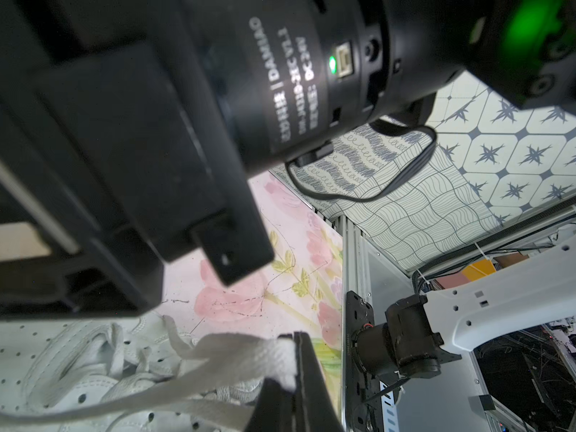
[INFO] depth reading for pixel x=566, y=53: 6.9 centimetres
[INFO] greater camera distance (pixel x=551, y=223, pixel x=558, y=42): pixel x=551, y=223
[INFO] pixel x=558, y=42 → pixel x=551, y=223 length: 67.8 centimetres
